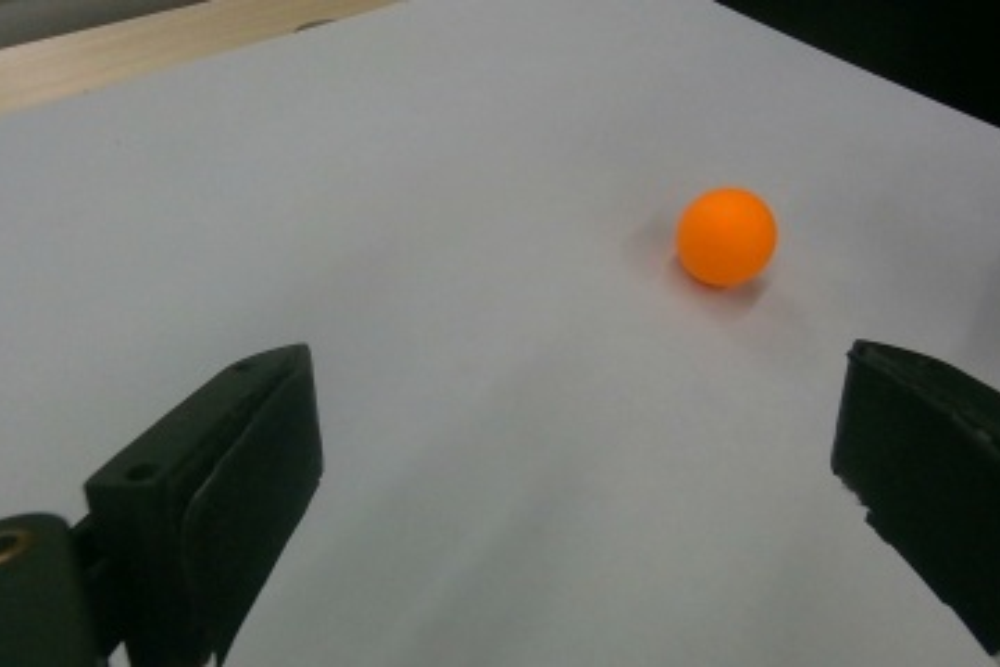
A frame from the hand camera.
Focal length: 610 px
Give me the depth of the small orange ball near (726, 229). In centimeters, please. 23.4 centimeters, roughly.
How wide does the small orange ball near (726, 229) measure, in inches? Looks like 1.5 inches.
